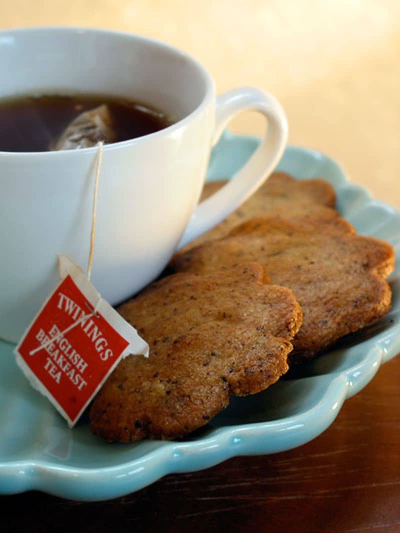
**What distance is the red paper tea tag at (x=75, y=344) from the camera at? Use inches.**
The depth is 10.8 inches.

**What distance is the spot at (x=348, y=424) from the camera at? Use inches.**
The depth is 11.6 inches.

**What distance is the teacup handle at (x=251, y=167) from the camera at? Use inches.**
The depth is 13.2 inches.

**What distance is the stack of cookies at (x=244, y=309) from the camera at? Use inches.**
The depth is 10.9 inches.

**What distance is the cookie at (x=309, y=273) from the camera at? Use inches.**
The depth is 11.8 inches.

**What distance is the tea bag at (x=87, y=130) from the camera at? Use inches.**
The depth is 12.3 inches.

